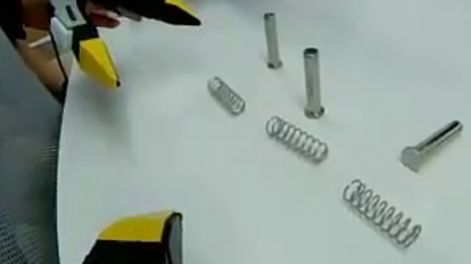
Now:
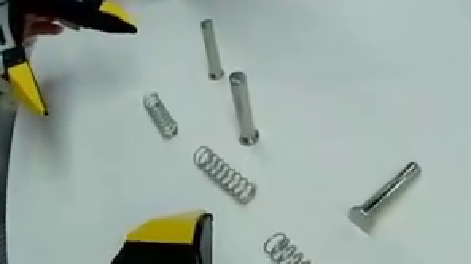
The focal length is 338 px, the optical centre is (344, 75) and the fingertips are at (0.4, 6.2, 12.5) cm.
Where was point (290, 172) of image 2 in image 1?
[356, 136]
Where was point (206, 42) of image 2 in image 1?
[267, 33]
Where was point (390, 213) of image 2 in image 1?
[437, 157]
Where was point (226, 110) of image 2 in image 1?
[290, 91]
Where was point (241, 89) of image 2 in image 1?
[313, 64]
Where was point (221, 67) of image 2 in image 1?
[279, 58]
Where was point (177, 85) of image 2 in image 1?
[238, 71]
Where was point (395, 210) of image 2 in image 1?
[441, 155]
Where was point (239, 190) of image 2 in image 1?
[313, 151]
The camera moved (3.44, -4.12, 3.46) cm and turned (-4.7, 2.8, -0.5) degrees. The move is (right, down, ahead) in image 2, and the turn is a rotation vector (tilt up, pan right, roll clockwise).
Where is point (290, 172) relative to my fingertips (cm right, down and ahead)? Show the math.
Same point in image 1: (356, 136)
Lens distortion: small
Corrected for the turn = (356, 136) rotated by (4.7, -2.8, 0.5) degrees = (339, 108)
Shift in y = 108 - 172 = -64 px
Pixels from centre = 108 - 75 = 33 px
Depth = (focal length * move down - pixels from centre * move ahead) / shift = (338 * (-4.12) - 33 * 3.46) / (-64) = (-1392.56 - 114.18) / (-64) = -1506.74 / (-64) = 23.5 cm
Right of the camera: about -3.9 cm
Down from the camera: about 7.0 cm
Offset = (right, down, depth) - fingertips = (-3.9, 7.0, 23.5) - (0.4, 6.2, 12.5) = (-4.3, 0.8, 11.0) cm
Is that point where the fingertips would close? no
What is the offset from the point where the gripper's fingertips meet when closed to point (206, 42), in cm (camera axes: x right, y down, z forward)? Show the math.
Same point in image 1: (267, 33)
Lens distortion: too large to triangulate
Estimated depth: about 29.2 cm
Right of the camera: about -12.7 cm
Down from the camera: about -3.1 cm
Offset = (right, down, depth) - fingertips = (-12.7, -3.1, 29.2) - (0.4, 6.2, 12.5) = (-13.1, -9.3, 16.7) cm
Is that point where the fingertips would close? no
